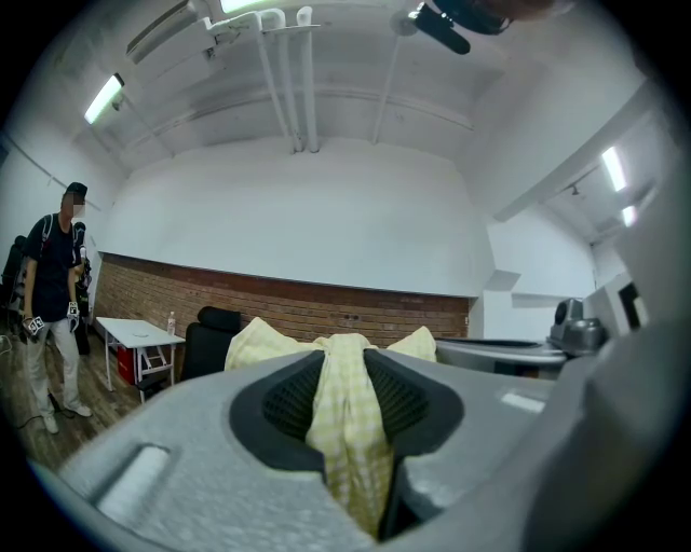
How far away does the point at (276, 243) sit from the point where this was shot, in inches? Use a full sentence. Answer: Measured from the camera, the point at (276, 243) is 48.8 inches away.
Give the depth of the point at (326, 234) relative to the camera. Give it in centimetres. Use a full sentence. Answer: The point at (326, 234) appears at a camera distance of 127.8 centimetres.
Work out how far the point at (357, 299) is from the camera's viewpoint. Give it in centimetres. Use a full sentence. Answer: Along the camera's viewing axis, the point at (357, 299) is 129.9 centimetres out.
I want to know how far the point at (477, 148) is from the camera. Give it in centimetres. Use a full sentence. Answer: Along the camera's viewing axis, the point at (477, 148) is 122.5 centimetres out.
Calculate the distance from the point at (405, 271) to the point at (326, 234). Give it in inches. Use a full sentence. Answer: The actual distance between the point at (405, 271) and the point at (326, 234) is close to 27.3 inches.
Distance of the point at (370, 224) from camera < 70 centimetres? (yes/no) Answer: No
